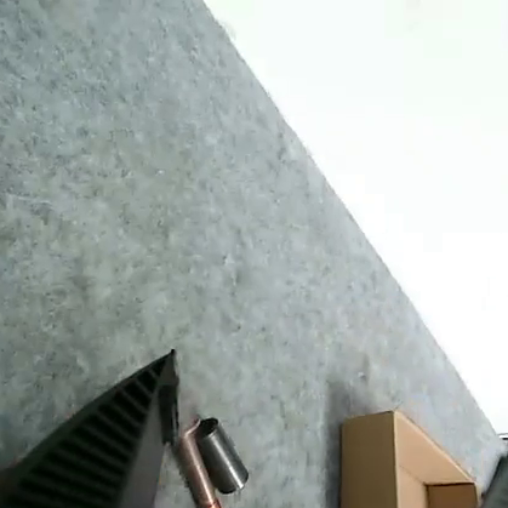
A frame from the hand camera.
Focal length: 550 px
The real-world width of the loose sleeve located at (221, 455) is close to 1.7 cm.
